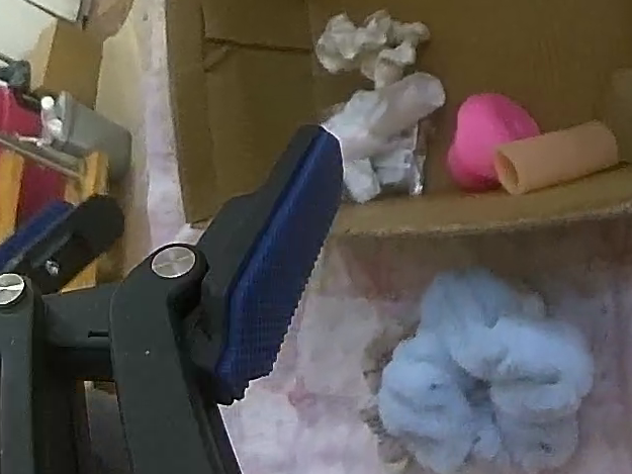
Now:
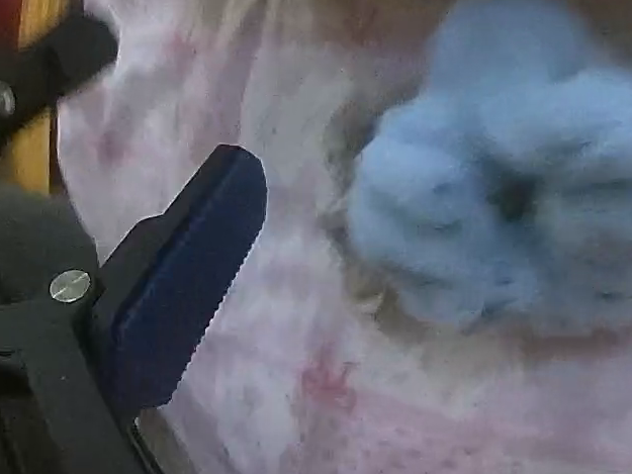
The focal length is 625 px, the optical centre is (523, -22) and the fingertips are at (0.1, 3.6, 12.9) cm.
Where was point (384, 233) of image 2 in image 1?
[401, 415]
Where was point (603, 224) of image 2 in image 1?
[521, 403]
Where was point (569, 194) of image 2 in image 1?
[501, 387]
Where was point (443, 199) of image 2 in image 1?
[435, 392]
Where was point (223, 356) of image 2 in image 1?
out of view
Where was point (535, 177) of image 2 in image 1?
[483, 378]
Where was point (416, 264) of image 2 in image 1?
[421, 430]
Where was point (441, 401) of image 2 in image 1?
out of view
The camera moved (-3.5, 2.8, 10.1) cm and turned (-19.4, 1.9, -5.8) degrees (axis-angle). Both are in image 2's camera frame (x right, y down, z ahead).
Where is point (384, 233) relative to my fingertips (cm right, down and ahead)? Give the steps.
Same point in image 1: (401, 415)
Lens distortion: too large to triangulate
Depth ~ 13.8 cm
Right of the camera ~ -3.3 cm
Down from the camera ~ 6.1 cm
Offset = (right, down, depth) - fingertips = (-3.3, 6.1, 13.8) - (0.1, 3.6, 12.9) = (-3.4, 2.5, 0.9) cm
Would the fingertips close on that exact spot? no
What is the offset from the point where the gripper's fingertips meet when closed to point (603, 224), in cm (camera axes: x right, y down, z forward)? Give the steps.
Same point in image 1: (521, 403)
Lens distortion: too large to triangulate
Depth ~ 11.8 cm
Right of the camera ~ 1.6 cm
Down from the camera ~ 5.0 cm
Offset = (right, down, depth) - fingertips = (1.6, 5.0, 11.8) - (0.1, 3.6, 12.9) = (1.5, 1.4, -1.1) cm
Would the fingertips close on that exact spot? yes
